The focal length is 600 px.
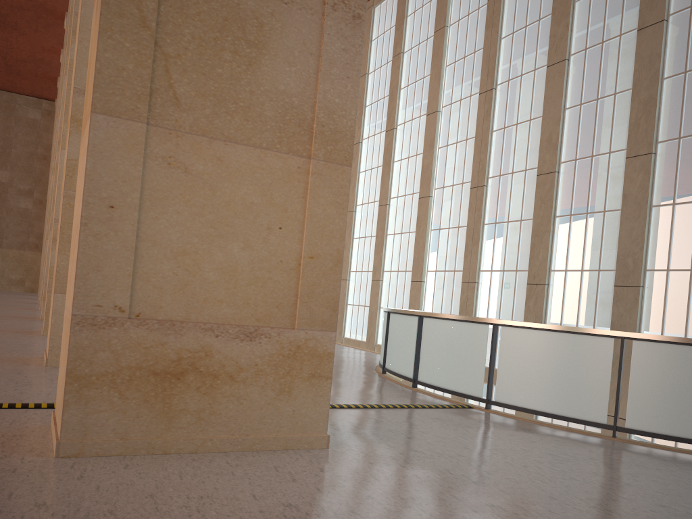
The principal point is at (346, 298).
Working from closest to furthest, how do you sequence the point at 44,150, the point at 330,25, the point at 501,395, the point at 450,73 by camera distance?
the point at 330,25
the point at 501,395
the point at 450,73
the point at 44,150

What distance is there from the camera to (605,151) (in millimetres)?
17118

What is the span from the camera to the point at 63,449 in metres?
6.05

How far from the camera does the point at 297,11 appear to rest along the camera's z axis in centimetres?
709

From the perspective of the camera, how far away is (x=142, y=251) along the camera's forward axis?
6.39 metres

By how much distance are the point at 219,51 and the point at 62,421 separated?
14.2ft

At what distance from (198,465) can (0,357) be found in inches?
335

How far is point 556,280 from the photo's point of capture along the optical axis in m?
18.3

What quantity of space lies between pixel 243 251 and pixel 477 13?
20.0 m

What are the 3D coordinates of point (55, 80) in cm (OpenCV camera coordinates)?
(-2329, -1750, 4786)

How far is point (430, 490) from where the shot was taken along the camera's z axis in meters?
6.09

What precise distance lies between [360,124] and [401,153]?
4.61 metres

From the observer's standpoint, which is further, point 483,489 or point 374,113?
point 374,113

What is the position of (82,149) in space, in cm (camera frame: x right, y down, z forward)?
(-306, -173, 693)

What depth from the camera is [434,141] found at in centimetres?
2444

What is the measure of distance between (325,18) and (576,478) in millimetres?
6280

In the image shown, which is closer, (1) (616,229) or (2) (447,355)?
(2) (447,355)

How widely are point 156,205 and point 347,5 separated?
11.3 ft

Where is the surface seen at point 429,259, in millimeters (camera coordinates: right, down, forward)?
(3396, -1609, 24336)

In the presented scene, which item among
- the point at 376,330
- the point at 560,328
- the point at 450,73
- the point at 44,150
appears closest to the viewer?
the point at 560,328

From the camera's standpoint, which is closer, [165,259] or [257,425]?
[165,259]

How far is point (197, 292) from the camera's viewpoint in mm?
6676

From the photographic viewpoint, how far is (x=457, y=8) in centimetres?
2411
